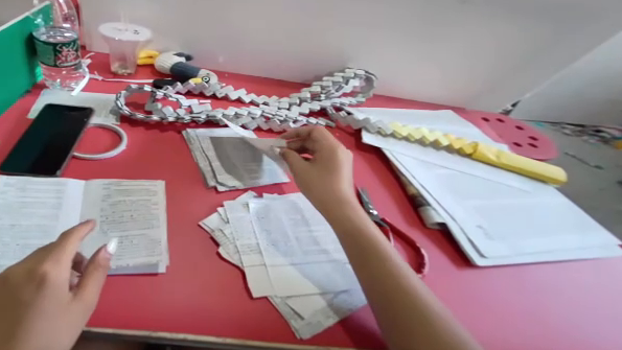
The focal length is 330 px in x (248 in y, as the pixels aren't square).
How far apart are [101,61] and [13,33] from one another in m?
0.20

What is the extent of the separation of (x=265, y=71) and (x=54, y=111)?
0.43 meters

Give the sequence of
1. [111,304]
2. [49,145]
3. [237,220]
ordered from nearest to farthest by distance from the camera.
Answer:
[111,304] → [237,220] → [49,145]

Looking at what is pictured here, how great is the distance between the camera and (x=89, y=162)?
355mm

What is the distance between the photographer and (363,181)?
21.74 inches

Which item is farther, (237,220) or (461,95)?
(461,95)

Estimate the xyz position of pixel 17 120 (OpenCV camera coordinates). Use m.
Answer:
(-0.399, -0.094, 0.348)

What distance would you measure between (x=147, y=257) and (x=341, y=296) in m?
0.21

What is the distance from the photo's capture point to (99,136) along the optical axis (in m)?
0.38

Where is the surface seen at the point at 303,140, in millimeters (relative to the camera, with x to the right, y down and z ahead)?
(-9, -50, 384)

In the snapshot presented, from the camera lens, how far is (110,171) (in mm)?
362

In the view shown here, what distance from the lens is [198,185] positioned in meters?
0.41

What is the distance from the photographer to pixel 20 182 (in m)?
0.29

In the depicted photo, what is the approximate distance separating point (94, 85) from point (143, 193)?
296 millimetres

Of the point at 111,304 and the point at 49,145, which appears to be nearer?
the point at 111,304

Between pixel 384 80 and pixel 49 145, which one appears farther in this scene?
pixel 384 80

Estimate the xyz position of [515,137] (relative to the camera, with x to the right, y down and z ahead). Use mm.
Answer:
(671, -190, 1466)

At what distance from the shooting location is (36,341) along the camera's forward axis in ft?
0.55

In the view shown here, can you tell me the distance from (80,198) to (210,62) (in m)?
0.44

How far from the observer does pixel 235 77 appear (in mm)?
630

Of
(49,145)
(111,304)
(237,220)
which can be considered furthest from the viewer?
(49,145)

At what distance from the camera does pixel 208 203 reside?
1.306 feet

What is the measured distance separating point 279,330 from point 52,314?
0.22m
